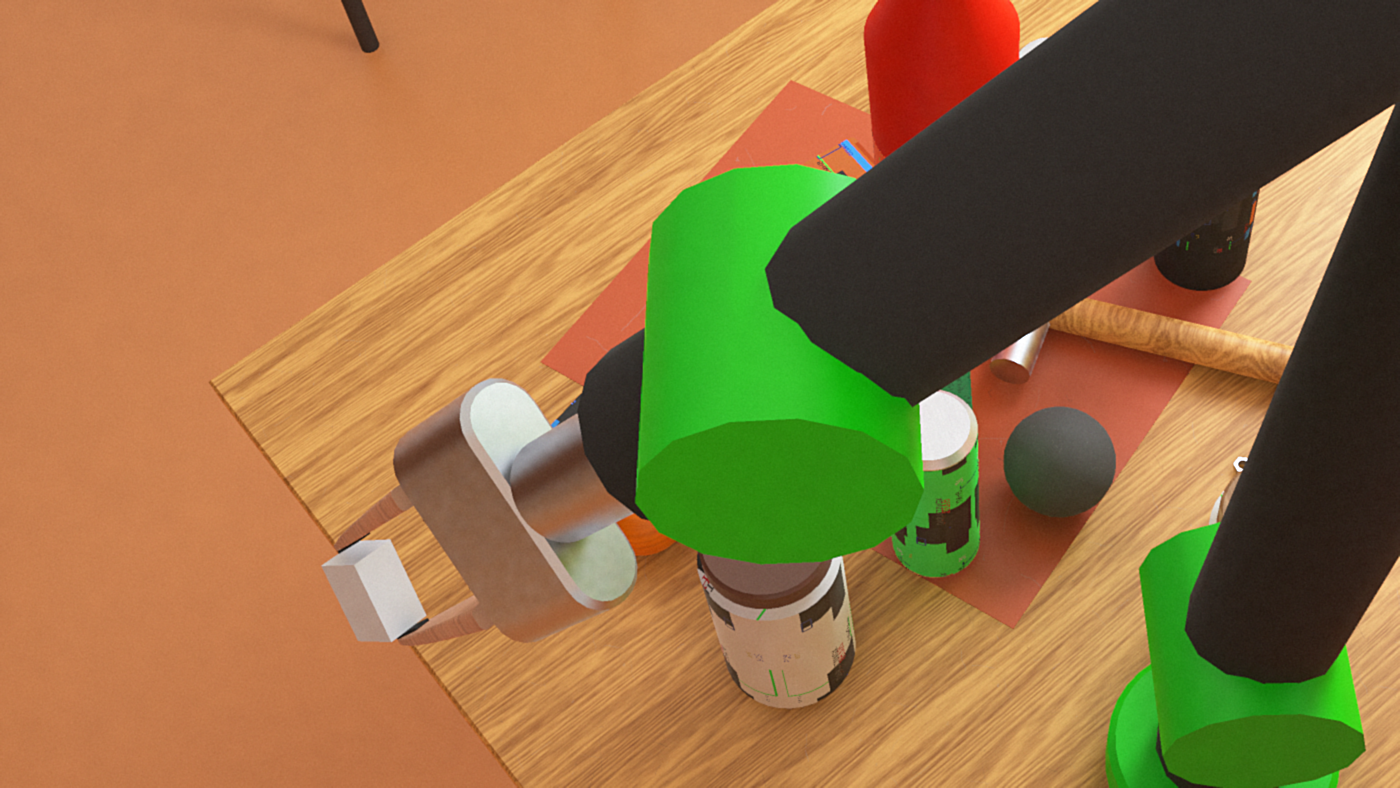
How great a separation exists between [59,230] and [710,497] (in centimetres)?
211.1

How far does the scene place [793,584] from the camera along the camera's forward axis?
90.4 centimetres

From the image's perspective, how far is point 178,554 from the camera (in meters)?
2.111

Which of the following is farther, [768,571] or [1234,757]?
[768,571]

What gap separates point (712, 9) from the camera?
98.48 inches

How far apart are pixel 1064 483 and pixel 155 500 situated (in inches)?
57.29

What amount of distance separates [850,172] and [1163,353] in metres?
0.266

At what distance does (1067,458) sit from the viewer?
39.82 inches

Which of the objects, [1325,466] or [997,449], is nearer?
[1325,466]

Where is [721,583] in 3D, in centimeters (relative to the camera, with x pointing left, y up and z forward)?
(-1.1, -10.0, 91.1)

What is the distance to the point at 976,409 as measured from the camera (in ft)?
3.651

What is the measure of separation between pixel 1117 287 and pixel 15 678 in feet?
4.807

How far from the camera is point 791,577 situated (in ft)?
2.974

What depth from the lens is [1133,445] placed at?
42.59 inches

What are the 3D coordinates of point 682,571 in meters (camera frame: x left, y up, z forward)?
(0.011, -0.110, 1.079)

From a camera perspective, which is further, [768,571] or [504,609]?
[768,571]

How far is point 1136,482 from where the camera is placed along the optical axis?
1.068 meters
